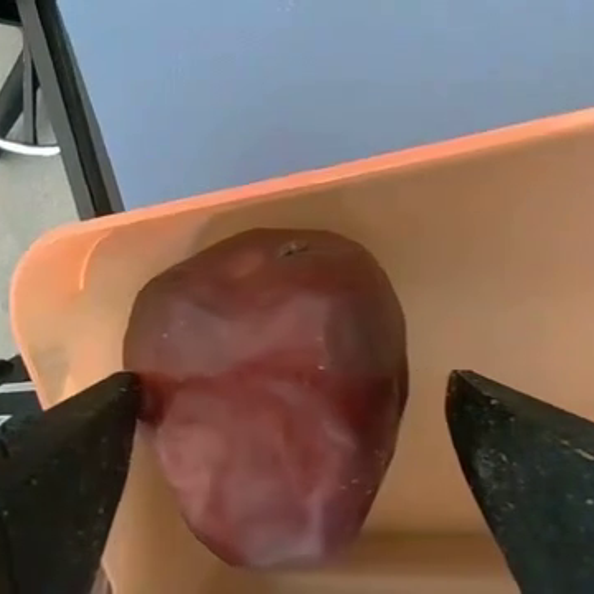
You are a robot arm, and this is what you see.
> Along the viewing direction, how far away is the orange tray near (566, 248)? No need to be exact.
Approx. 13 cm.
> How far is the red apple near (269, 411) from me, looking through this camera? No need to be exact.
Approx. 9 cm.
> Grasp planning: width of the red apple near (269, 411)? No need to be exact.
Approx. 5 cm.
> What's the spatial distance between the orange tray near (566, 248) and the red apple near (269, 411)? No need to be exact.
Approx. 9 cm.
